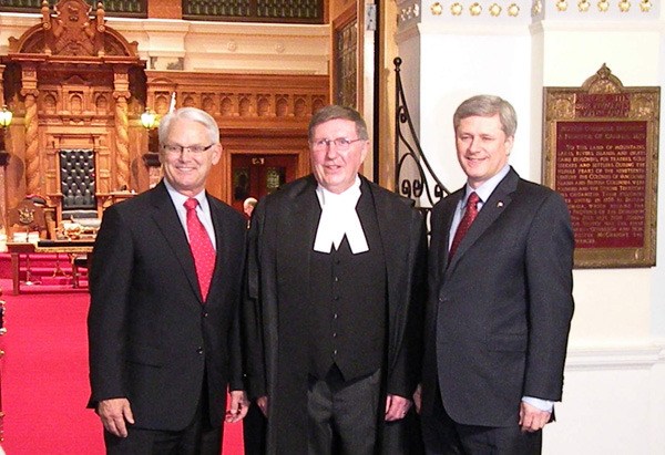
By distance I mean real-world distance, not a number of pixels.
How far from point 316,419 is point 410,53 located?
2.54 metres

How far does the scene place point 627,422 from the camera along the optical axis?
16.2ft

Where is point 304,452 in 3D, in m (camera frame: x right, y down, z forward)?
(-0.12, 0.92, 3.40)

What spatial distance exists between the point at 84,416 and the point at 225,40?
10.7 m

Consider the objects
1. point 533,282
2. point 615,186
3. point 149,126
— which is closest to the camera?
point 533,282

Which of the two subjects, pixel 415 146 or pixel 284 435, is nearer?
pixel 284 435

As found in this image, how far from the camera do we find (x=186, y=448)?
325cm

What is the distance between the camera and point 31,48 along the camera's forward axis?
586 inches

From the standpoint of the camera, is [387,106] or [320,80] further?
[320,80]

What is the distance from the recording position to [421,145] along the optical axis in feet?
16.1

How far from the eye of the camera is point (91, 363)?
10.1 ft

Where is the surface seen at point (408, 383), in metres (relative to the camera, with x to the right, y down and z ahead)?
(0.31, 0.64, 3.40)

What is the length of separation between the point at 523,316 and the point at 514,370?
0.21 m

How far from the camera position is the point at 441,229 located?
3.33 meters

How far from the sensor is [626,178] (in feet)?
15.6

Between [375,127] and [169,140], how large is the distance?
2.80m

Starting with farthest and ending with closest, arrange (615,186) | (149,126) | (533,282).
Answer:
1. (149,126)
2. (615,186)
3. (533,282)

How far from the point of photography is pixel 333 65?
23.4ft

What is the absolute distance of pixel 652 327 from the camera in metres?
5.12

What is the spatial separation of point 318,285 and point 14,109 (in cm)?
1325

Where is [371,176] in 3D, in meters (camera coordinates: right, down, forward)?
(0.27, -0.35, 5.79)

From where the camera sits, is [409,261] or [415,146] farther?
[415,146]

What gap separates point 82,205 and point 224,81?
11.5ft
